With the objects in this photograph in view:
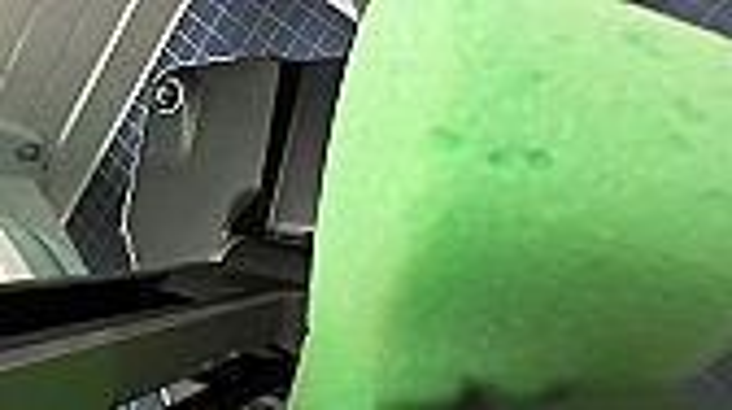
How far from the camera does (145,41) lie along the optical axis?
3.105ft

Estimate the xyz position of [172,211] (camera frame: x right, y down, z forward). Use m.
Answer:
(-0.254, 0.004, 0.526)

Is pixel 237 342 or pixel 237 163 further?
pixel 237 163

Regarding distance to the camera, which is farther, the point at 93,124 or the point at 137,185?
the point at 93,124

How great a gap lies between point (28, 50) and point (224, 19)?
407mm

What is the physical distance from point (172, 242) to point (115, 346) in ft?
1.30

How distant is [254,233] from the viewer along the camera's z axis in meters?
0.48

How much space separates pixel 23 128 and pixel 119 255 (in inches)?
13.86

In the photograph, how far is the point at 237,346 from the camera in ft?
0.73

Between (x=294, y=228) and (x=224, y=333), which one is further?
(x=294, y=228)

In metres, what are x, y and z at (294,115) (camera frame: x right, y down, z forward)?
(-0.086, -0.129, 0.530)

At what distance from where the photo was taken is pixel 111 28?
887 millimetres

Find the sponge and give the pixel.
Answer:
(525, 198)

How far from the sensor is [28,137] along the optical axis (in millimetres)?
852

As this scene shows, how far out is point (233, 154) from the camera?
1.662 feet

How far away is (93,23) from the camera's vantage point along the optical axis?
2.809 ft

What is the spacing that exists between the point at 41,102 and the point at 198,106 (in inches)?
23.41

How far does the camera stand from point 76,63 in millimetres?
872
